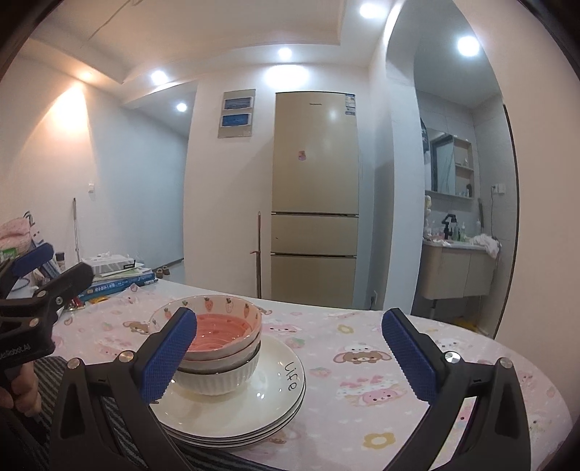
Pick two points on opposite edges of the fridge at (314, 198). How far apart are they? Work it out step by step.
Physical span ≈ 50.5 cm
Edges: (272, 198), (358, 200)
Apparent span = √((358 - 272)² + (200 - 198)²) = 86 px
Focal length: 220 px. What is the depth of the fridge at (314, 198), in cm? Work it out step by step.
Depth = focal length × physical span / apparent span = 220 × 50.5 / 86 = 129.2 cm
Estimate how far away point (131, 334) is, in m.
0.31
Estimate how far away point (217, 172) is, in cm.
180.6
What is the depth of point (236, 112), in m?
1.73
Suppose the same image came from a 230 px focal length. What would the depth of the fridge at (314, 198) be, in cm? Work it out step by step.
Depth = focal length × physical span / apparent span = 230 × 50.5 / 86 = 135.1 cm
